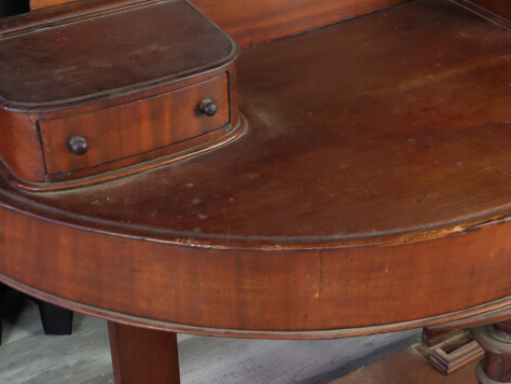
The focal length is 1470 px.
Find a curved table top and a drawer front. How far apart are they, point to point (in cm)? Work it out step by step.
Curved table top: at (318, 191), depth: about 182.0 cm
Drawer front: at (135, 126), depth: about 183.5 cm
Gap in the image plane: about 24.3 cm
Depth gap = 183.5 - 182.0 = 1.5 cm
Distance = sqrt(gap in the image plane^2 + depth gap^2) = sqrt(24.3^2 + 1.5^2) = 24.3 cm
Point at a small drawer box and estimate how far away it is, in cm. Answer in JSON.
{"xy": [100, 88], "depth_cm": 181.5}
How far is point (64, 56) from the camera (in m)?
1.891
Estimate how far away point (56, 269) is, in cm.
182.3
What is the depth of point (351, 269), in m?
1.749
